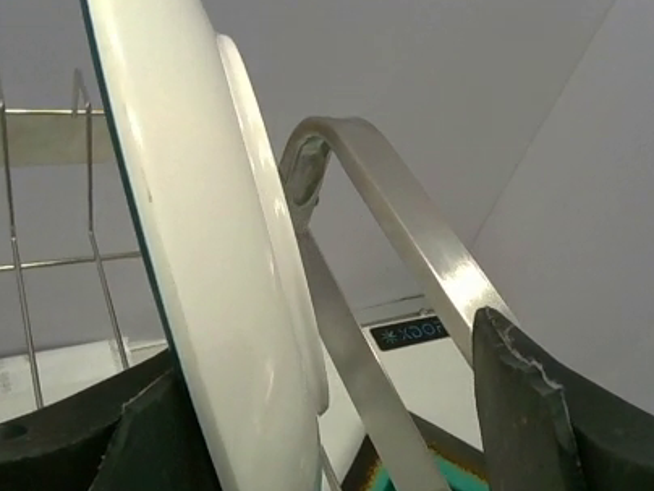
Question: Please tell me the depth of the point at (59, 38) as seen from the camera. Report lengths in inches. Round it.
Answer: The distance between the lens and the point at (59, 38) is 16 in.

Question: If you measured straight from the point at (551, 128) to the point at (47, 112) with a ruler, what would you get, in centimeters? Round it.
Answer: The distance of the point at (551, 128) from the point at (47, 112) is about 54 cm.

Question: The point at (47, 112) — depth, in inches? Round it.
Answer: The estimated depth of the point at (47, 112) from the camera is 10 in.

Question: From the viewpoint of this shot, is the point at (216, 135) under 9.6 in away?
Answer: Yes.

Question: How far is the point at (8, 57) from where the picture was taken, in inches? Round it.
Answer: Seen from the camera, the point at (8, 57) lies at a depth of 16 in.

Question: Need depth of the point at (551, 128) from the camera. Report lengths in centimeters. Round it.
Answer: The point at (551, 128) appears at a camera distance of 66 cm.

